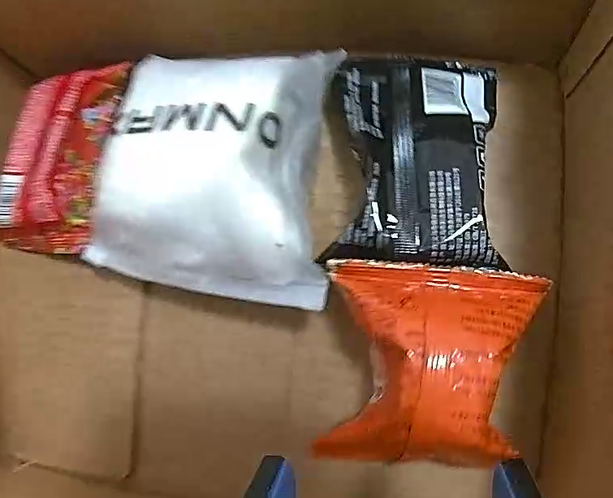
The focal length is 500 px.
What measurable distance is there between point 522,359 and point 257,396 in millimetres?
117

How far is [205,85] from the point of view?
192mm

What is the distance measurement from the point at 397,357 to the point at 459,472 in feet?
0.245

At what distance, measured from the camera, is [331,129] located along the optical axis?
22.8 centimetres

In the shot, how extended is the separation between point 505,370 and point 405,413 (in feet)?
0.209

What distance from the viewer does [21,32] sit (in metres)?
0.221

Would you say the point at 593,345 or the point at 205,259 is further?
the point at 205,259

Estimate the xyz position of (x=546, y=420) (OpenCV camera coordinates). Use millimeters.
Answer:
(102, 71, 187)

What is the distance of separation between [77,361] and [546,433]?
0.227 m

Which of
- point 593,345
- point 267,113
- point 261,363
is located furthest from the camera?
point 261,363

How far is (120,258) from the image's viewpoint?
0.213 meters

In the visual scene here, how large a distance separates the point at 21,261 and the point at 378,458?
0.717ft

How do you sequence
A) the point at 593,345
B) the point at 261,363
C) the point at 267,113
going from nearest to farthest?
the point at 593,345
the point at 267,113
the point at 261,363

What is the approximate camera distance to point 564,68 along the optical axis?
0.660 ft

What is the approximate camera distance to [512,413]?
0.627ft

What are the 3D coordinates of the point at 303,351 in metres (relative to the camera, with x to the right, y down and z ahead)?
(-0.002, 0.044, 0.215)

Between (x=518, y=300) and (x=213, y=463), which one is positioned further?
(x=213, y=463)

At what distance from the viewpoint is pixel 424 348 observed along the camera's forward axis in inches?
6.23

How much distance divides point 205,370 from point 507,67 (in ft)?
0.652

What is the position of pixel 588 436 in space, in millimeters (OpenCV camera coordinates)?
(96, 62, 143)

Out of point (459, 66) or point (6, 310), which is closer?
point (459, 66)

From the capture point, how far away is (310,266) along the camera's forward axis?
0.614ft

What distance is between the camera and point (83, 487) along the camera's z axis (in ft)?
0.687
